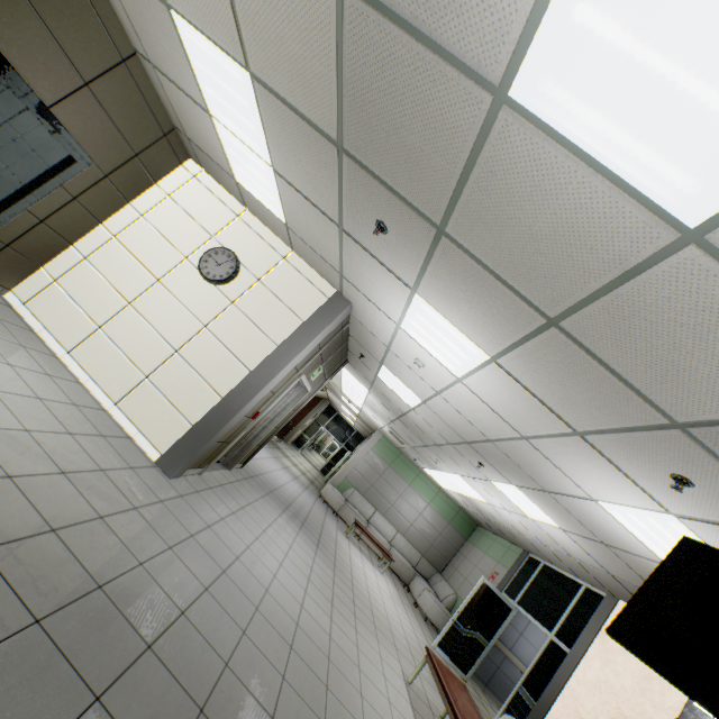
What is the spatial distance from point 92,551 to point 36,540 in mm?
393

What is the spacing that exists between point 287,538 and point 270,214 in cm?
529

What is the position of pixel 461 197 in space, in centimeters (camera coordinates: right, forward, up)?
(62, 221, 100)

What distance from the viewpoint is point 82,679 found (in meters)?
1.82

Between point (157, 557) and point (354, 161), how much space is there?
3623 millimetres

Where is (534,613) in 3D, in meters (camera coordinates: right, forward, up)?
(3.89, 8.00, -5.66)

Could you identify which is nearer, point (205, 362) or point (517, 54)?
point (517, 54)

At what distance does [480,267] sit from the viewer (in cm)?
256

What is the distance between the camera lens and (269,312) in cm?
511

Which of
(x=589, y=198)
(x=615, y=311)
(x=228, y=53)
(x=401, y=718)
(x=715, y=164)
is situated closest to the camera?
(x=715, y=164)

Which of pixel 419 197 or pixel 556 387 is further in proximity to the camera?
pixel 556 387

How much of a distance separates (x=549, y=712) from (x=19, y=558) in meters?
8.03

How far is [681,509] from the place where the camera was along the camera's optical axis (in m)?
2.96

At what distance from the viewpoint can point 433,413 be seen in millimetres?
6398

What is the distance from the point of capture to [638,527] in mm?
3779

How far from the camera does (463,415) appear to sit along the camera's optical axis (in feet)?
17.2

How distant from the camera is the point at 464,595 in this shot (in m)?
10.6

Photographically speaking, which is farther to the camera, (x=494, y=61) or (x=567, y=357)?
(x=567, y=357)

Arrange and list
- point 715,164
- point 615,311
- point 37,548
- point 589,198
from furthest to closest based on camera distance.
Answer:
point 37,548 → point 615,311 → point 589,198 → point 715,164

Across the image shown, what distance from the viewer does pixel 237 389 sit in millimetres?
4785

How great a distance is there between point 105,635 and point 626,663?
24.2 feet

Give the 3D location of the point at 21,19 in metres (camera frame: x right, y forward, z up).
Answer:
(-3.13, 3.34, 3.16)

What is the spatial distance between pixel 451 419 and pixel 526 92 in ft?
16.0
